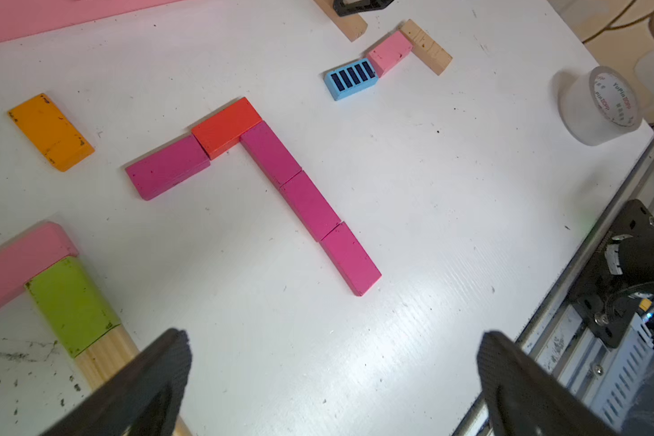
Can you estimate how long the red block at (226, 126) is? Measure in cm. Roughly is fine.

close to 6 centimetres

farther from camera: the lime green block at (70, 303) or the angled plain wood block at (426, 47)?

It's the angled plain wood block.

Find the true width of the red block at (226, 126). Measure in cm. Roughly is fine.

It's about 3 centimetres across.

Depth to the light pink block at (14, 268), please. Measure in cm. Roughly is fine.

That's 21 centimetres.

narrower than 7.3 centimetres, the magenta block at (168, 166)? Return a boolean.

true

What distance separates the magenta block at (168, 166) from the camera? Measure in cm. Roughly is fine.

It's 26 centimetres away.

